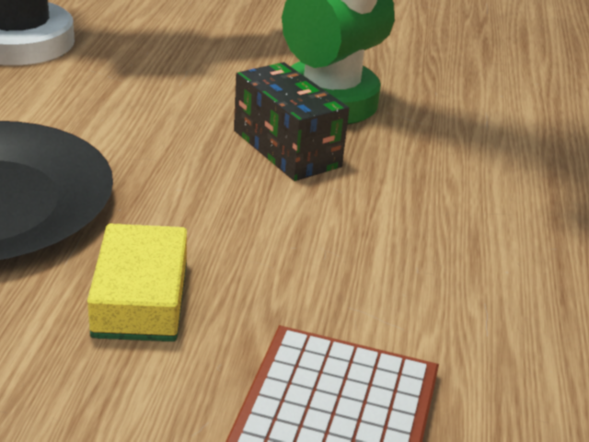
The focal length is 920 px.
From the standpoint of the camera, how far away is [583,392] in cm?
72.2

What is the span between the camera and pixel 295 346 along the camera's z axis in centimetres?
71.5

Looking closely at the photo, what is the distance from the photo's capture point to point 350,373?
2.281 ft

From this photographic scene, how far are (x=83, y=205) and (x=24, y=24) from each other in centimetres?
36.8

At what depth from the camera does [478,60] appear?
123.0cm

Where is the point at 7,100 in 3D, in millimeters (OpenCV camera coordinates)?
(-325, -136, 1044)

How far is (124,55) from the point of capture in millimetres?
1164

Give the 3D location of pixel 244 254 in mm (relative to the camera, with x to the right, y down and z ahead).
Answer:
(-45, 30, 837)

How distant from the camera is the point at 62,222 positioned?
837 millimetres

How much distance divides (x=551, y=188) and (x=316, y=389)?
0.416m

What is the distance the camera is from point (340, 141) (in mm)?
954

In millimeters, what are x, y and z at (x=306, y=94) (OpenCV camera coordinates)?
(12, -130, 951)

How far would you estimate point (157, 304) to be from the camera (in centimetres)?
71.2

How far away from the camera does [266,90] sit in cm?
95.2

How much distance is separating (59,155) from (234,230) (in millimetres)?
207

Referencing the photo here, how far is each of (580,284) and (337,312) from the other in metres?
0.229
